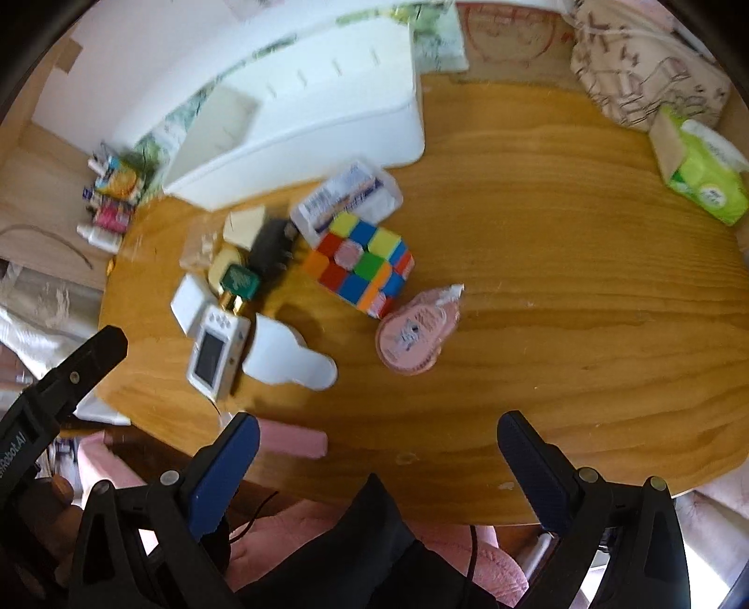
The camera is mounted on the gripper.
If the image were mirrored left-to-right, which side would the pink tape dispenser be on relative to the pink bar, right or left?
left
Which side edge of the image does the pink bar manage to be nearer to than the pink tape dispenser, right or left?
left
